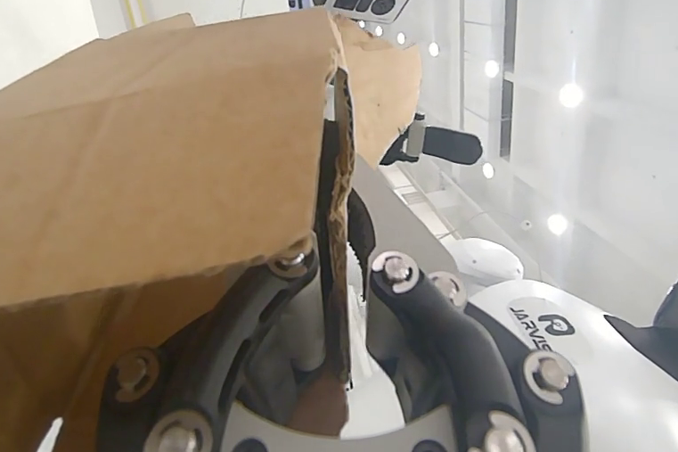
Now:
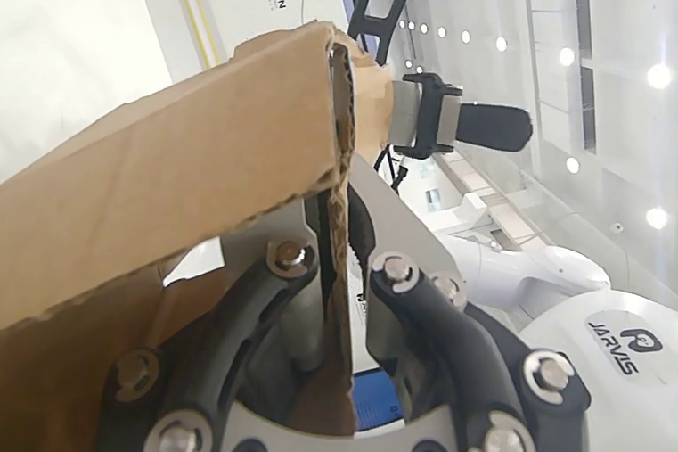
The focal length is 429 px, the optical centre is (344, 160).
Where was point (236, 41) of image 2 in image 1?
[168, 10]
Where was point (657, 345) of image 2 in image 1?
[570, 329]
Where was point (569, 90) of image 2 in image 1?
[491, 100]
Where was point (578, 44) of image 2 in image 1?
[503, 57]
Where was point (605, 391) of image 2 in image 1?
hidden
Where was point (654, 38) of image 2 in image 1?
[569, 60]
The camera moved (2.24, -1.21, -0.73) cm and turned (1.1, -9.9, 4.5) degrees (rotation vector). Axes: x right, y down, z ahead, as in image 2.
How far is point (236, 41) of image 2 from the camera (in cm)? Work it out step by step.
In image 1: (168, 10)
Lens distortion: small
Without the rotation = (168, 10) rotated by (-1.1, 9.9, -4.5) degrees = (240, 38)
Parallax in x = 240 − 236 = 4 px, too small to triangulate
Estimated depth ≈ 314.6 cm
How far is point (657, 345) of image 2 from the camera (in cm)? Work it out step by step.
In image 1: (570, 329)
Lens distortion: too large to triangulate
Estimated depth ≈ 38.7 cm
